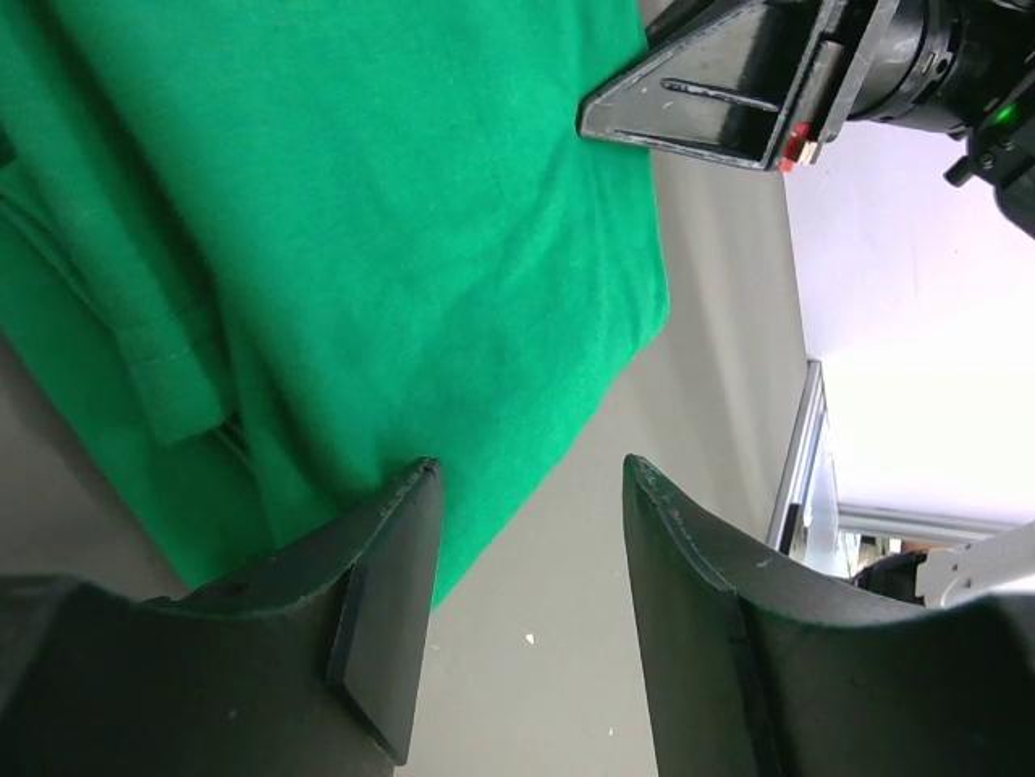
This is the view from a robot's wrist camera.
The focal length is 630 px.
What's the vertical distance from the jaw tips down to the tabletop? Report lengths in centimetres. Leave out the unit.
5.0
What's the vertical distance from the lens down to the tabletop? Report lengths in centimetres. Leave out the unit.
13.0
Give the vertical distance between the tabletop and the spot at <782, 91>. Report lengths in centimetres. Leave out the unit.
7.6
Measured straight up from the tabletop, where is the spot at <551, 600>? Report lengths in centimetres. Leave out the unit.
0.0
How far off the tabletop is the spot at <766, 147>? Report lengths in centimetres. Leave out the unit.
6.9
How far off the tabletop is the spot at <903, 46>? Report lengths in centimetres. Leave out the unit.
11.5
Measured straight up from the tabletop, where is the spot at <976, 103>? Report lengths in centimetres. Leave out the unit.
14.1
